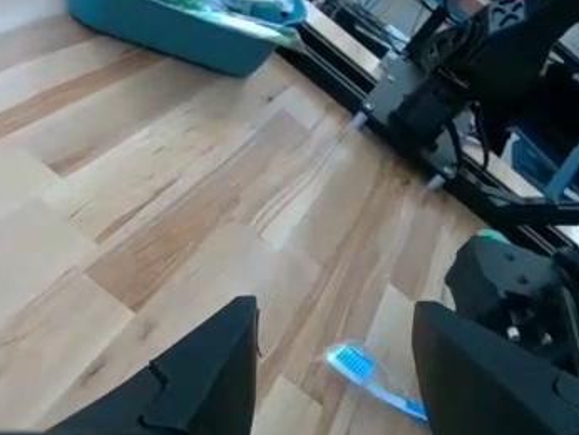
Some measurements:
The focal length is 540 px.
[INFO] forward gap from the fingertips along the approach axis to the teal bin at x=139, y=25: 0.378 metres.
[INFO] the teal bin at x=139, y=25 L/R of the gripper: Left.
